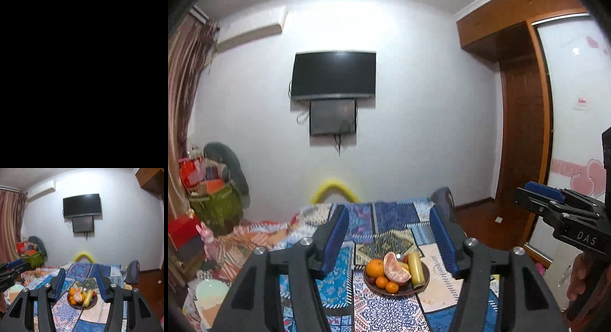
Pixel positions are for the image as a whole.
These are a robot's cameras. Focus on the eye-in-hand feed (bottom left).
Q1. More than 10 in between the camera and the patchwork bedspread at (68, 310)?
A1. Yes.

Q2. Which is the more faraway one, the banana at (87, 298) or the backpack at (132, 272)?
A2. The farther one is the backpack.

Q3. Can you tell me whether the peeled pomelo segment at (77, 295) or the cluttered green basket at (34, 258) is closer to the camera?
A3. It's the peeled pomelo segment.

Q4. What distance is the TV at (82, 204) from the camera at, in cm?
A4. Its depth is about 127.6 cm.

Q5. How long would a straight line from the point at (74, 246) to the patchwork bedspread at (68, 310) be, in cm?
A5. Around 130.8 cm.

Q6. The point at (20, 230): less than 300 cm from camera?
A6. Yes.

